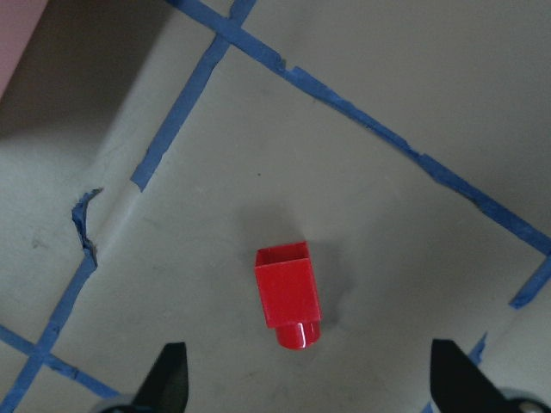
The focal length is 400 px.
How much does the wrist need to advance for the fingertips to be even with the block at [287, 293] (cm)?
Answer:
approx. 5.8 centimetres
